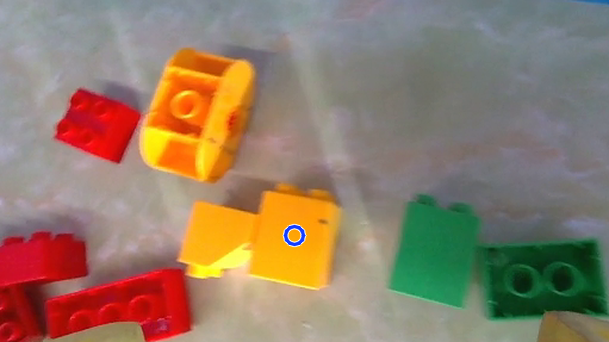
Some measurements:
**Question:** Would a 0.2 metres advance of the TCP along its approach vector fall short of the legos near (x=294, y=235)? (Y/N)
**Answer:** N

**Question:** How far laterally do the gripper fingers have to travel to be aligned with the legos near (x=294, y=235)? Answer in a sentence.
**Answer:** The off-center distance of the legos near (x=294, y=235) from the gripper centerline is 0.018 metres left.

